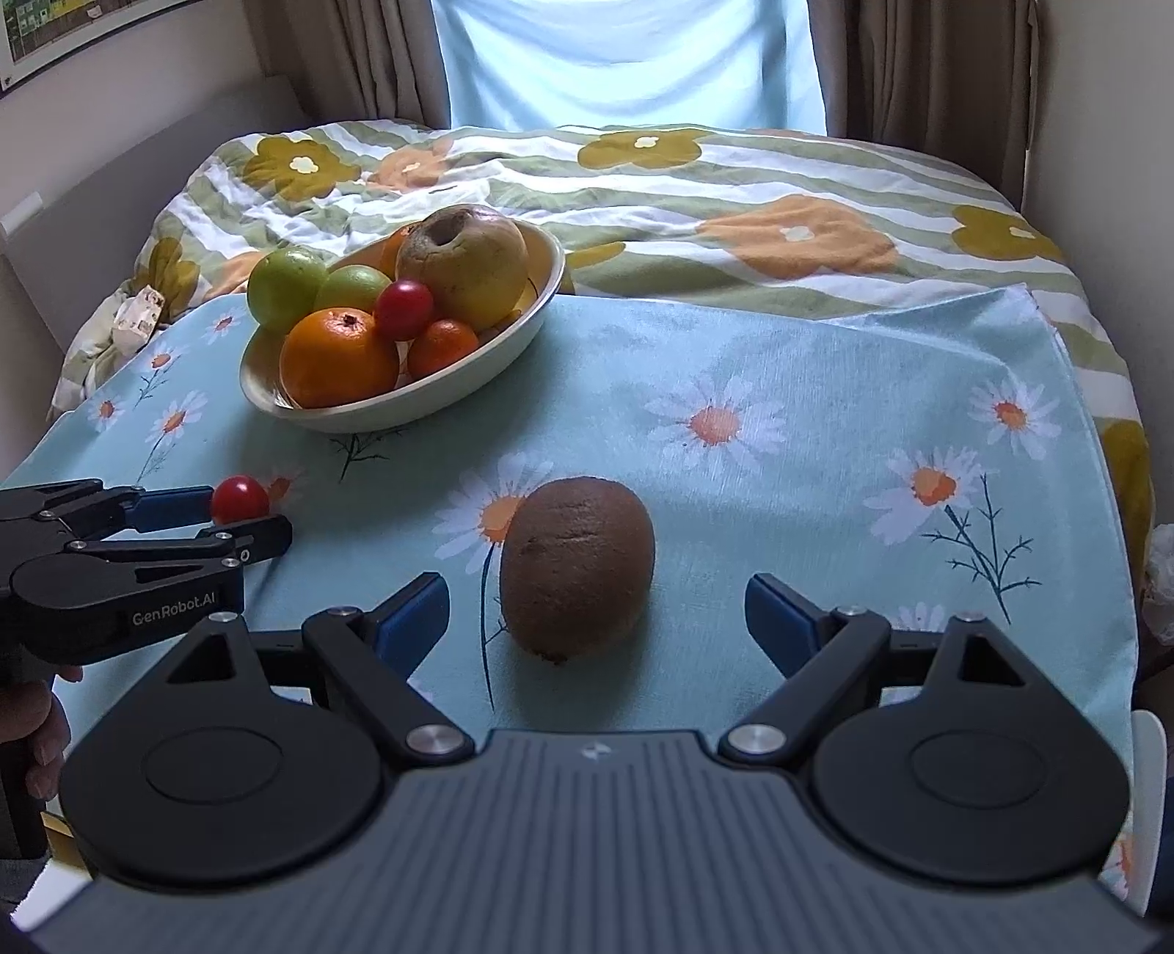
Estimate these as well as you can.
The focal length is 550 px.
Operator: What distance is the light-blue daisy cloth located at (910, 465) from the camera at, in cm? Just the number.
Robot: 20.1
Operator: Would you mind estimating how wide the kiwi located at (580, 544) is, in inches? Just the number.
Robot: 1.8
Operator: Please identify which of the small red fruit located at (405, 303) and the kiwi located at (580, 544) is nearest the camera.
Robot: kiwi
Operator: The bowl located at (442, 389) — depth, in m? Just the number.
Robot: 0.235
